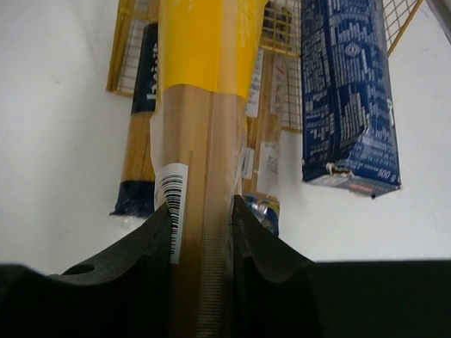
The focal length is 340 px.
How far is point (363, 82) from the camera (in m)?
0.261
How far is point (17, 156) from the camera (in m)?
0.281
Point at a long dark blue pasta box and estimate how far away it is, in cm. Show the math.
Location: (349, 133)
Edge pixels: (301, 74), (388, 73)
Size in pixels = √((388 - 301)² + (74 - 73)²) = 87 px
Real size ≈ 7.1 cm
Distance from the camera = focal length · real size / size in pixels = 340 · 7.1 / 87 = 27.7 cm
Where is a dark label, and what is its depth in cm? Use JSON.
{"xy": [146, 75], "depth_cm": 31.4}
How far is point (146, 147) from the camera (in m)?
0.289
